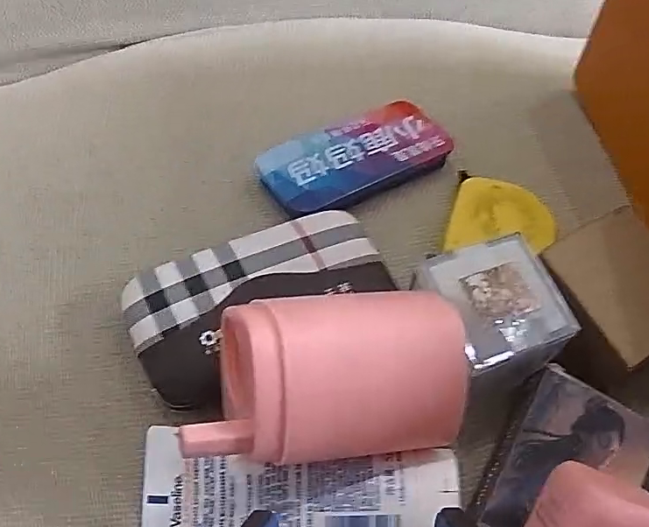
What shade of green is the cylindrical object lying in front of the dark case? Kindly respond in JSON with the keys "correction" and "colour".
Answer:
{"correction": "The cylindrical object is not green.", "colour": "pink"}
So how far away from us is the brown box near <616, 284> in this picture? I need it in inches.
Answer:
8.9
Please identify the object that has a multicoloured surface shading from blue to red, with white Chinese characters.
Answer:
It is a small, flat case with rounded corners.
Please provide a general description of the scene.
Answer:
Several small items are gathered on a beige, fabric-like surface. Among them are a pink cylindrical object, a patterned case, a clear box and a yellow item. Brown and orange objects stand along the right side.
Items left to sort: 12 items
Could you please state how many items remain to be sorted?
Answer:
12 items
